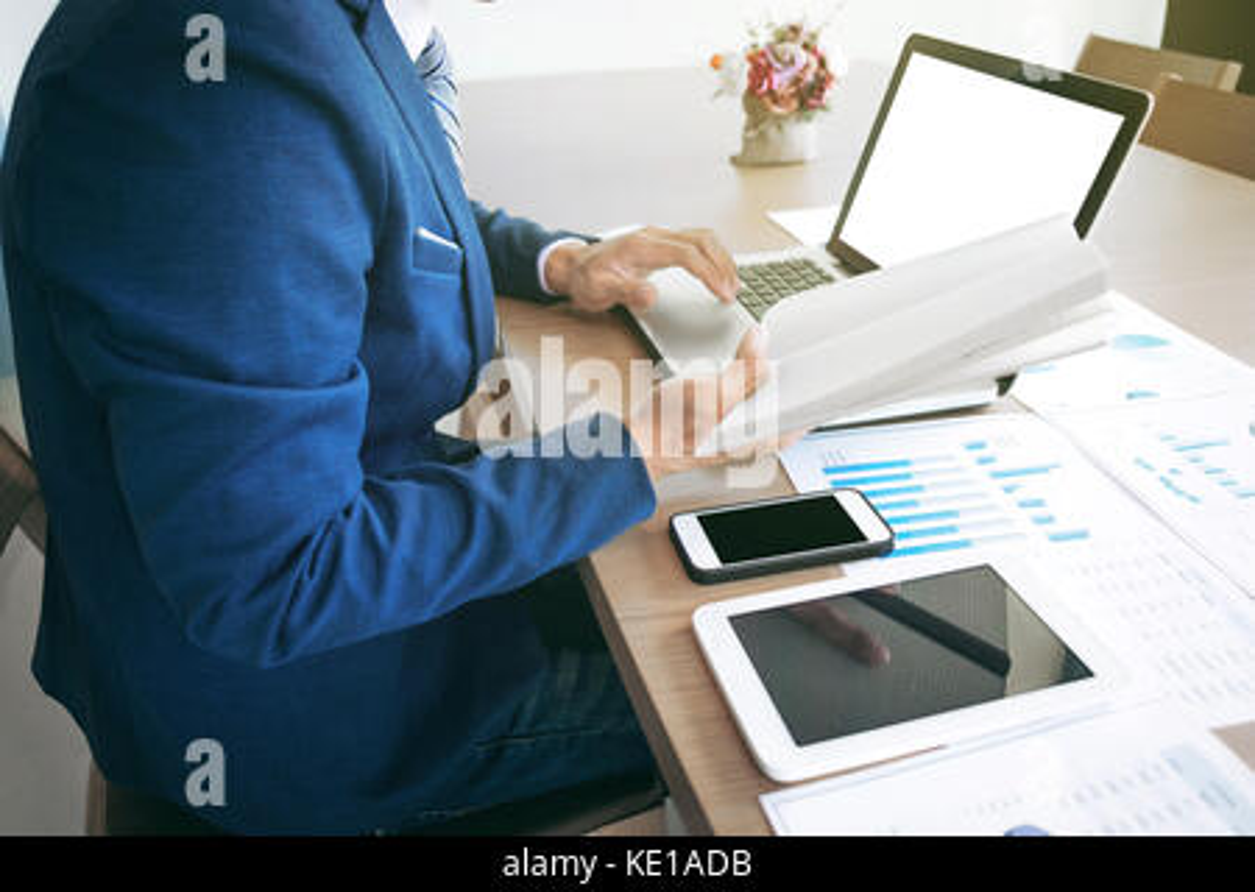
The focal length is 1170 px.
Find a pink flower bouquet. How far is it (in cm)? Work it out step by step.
Pixel: (779, 73)
Edge pixels: (720, 73), (835, 73)
Size in pixels = 835 - 720 = 115 px
Real size: about 12.4 cm
Depth = focal length * real size / size in pixels = 1170 * 12.4 / 115 = 126.2 cm
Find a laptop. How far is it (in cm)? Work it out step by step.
Pixel: (927, 193)
Edge pixels: (659, 355), (1122, 87)
Size in pixels = sqrt((1122 - 659)^2 + (355 - 87)^2) = 535 px
Real size: about 39.4 cm
Depth = focal length * real size / size in pixels = 1170 * 39.4 / 535 = 86.2 cm
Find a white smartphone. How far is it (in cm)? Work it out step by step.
Pixel: (779, 536)
Edge pixels: (676, 544), (888, 525)
Size in pixels = sqrt((888 - 676)^2 + (544 - 525)^2) = 213 px
Real size: about 11.9 cm
Depth = focal length * real size / size in pixels = 1170 * 11.9 / 213 = 65.4 cm
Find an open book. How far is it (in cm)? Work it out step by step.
Pixel: (927, 330)
Edge pixels: (704, 450), (1105, 266)
Size in pixels = sqrt((1105 - 704)^2 + (450 - 266)^2) = 441 px
Real size: about 24.4 cm
Depth = focal length * real size / size in pixels = 1170 * 24.4 / 441 = 64.7 cm
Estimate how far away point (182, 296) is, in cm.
53.0
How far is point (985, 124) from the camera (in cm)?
85.1
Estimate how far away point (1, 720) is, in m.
1.062
